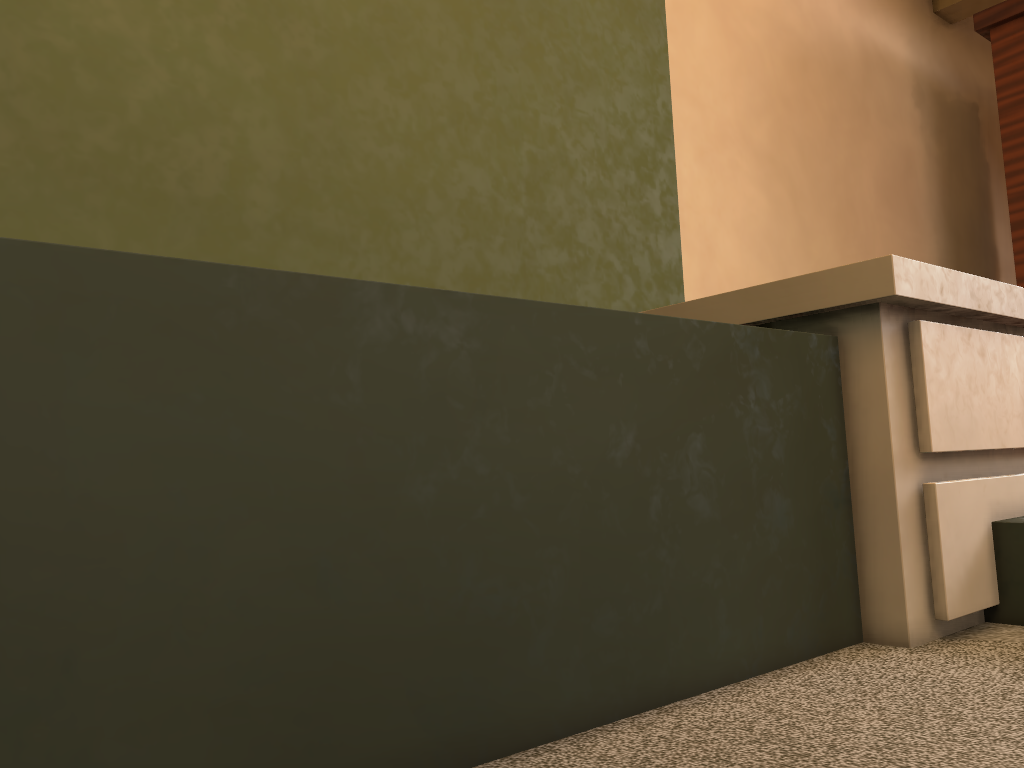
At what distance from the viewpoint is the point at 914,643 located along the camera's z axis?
3.948ft

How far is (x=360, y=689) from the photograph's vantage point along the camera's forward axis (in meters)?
0.732

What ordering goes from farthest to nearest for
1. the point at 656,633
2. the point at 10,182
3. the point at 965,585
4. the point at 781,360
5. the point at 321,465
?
the point at 965,585, the point at 781,360, the point at 10,182, the point at 656,633, the point at 321,465

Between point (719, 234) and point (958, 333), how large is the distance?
4.427ft

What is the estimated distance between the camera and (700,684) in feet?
3.318

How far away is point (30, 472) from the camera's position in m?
0.592

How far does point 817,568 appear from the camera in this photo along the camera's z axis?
1.193 m

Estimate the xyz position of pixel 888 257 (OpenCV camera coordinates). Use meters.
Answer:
(0.539, -0.181, 1.204)

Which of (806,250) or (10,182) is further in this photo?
(806,250)

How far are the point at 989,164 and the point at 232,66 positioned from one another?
3970 millimetres

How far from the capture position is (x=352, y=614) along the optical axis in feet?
2.412

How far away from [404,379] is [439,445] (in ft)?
0.240

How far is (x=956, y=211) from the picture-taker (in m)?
3.771

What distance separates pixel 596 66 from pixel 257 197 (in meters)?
0.838

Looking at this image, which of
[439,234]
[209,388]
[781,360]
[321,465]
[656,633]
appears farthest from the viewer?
[439,234]

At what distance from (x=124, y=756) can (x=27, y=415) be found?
10.08 inches

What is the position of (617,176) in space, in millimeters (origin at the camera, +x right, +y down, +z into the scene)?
(220, -432, 1749)

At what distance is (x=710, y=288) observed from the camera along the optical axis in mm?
2578

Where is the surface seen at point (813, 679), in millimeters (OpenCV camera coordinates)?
(378, 370, 1053)

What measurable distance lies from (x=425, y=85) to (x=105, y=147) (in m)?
0.559

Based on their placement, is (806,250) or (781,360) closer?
(781,360)

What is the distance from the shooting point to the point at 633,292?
5.716 feet

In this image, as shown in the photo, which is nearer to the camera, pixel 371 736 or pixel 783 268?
pixel 371 736
